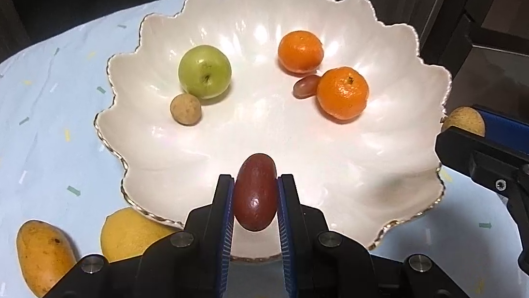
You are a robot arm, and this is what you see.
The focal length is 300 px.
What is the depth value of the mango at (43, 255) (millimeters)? 149 mm, roughly.
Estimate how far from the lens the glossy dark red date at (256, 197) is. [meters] It's roughly 0.108 m from the lens.
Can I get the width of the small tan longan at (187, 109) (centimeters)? My estimate is 2.7 cm.
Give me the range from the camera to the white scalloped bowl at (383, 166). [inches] It's roughly 8.8 in from the lens.
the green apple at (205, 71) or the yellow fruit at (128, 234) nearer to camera The yellow fruit is nearer the lens.
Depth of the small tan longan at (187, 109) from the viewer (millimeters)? It's roughly 244 mm from the lens.
